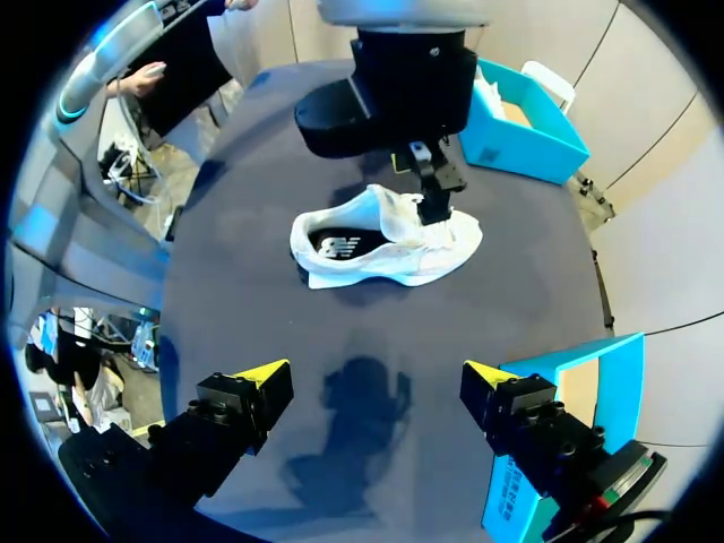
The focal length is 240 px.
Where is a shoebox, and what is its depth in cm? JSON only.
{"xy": [536, 144], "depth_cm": 35.2}
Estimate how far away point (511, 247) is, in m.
0.401
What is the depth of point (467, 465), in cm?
29.0
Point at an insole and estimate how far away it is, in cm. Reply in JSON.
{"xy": [337, 243], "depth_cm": 33.9}
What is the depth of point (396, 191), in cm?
42.0
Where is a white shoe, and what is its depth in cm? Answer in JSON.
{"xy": [373, 236], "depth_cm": 34.8}
